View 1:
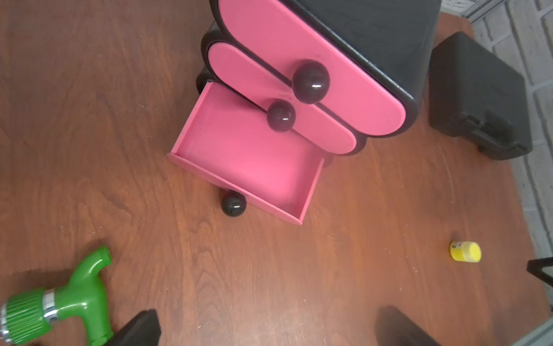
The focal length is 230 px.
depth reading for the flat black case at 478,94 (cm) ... 46.5
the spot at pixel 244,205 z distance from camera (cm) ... 27.5
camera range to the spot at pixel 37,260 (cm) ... 21.5
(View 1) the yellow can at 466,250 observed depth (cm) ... 42.2
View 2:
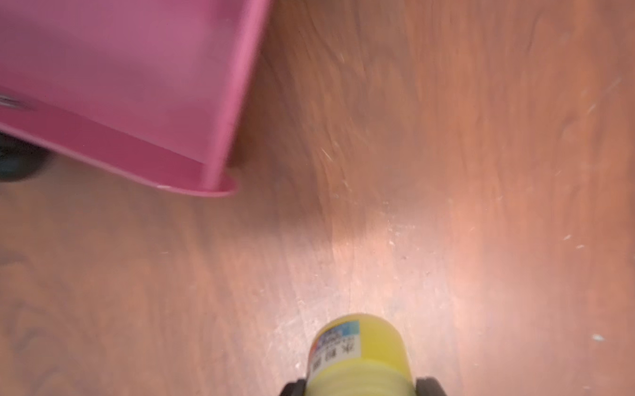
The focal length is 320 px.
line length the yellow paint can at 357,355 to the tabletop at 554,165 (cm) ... 15.5
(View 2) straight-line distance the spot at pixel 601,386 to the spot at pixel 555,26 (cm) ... 20.5
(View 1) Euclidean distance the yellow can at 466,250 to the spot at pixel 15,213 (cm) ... 63.3
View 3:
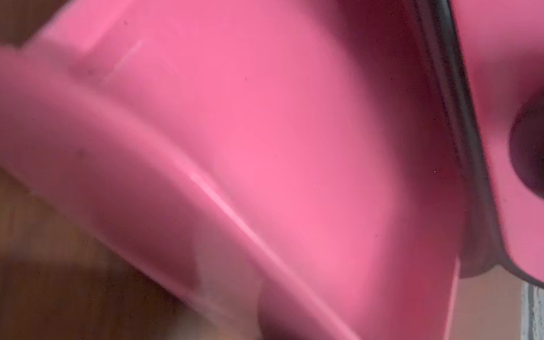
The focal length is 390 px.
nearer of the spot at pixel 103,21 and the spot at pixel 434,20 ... spot at pixel 103,21
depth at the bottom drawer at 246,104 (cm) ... 9.3
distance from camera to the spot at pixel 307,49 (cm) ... 10.4
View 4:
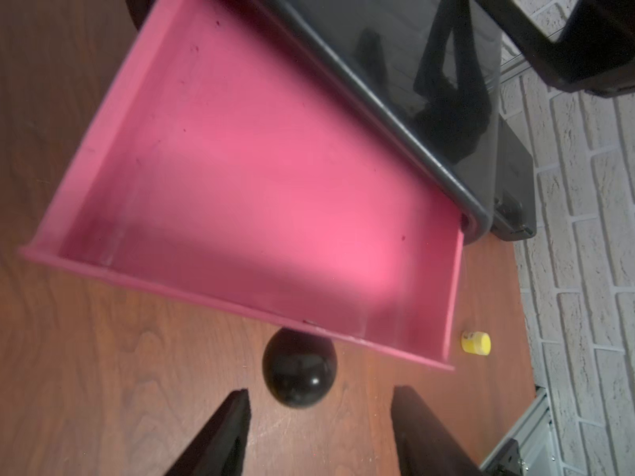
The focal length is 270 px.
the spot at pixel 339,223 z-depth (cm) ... 13.7
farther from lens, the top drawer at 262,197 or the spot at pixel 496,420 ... spot at pixel 496,420
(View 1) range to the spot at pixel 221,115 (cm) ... 30.8
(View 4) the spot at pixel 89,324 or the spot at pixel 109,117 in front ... spot at pixel 109,117
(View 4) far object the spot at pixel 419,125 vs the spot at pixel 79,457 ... spot at pixel 79,457
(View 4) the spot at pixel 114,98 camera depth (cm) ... 7.5
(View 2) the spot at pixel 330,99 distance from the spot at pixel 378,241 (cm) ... 7.5
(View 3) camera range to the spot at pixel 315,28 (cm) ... 10.5
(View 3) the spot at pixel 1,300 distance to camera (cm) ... 7.9
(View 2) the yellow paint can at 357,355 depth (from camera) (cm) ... 7.7
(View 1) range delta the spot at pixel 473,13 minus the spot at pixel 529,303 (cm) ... 17.4
